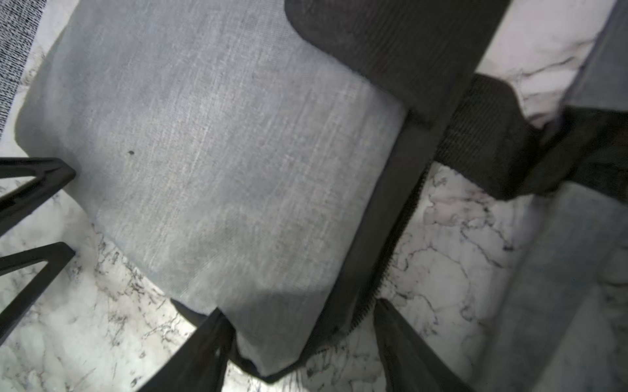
Looking through the camera, the point at 199,85 is about 9.9 centimetres away.
Along the camera's viewing axis, the point at 161,119 is 10.7 centimetres out.
From where the picture was taken, the point at 219,320 is about 8.1 centimetres away.
